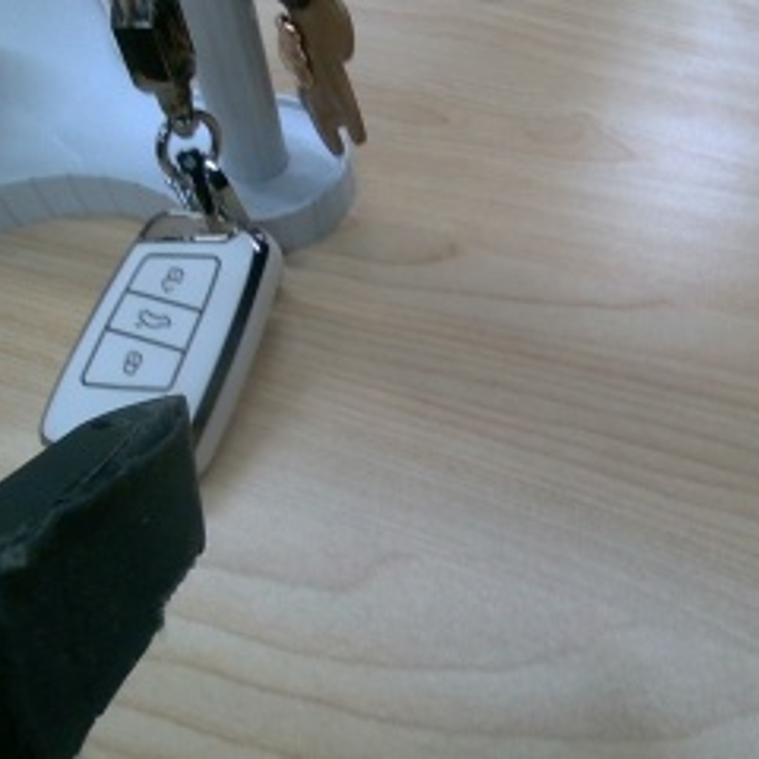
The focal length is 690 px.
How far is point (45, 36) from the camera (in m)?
0.240
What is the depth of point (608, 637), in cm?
15.4
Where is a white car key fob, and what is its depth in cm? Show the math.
Pixel: (172, 336)
Endpoints: (95, 313), (244, 373)
Span in pixels = sqrt((244 - 95)^2 + (373 - 313)^2) = 161 px
True span: about 3.9 cm
Depth = focal length * true span / span in pixels = 690 * 3.9 / 161 = 16.7 cm
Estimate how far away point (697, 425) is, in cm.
18.4
